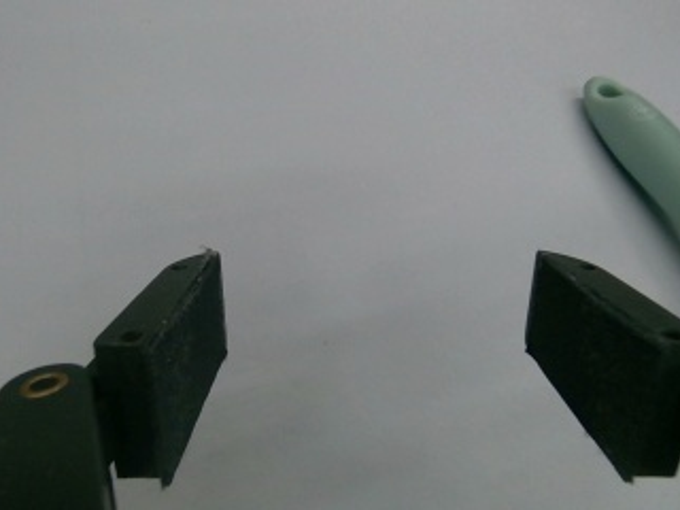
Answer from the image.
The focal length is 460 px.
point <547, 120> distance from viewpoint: 24 cm
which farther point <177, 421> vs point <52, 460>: point <177, 421>
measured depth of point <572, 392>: 9 cm
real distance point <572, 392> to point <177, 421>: 7 cm
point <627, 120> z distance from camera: 21 cm
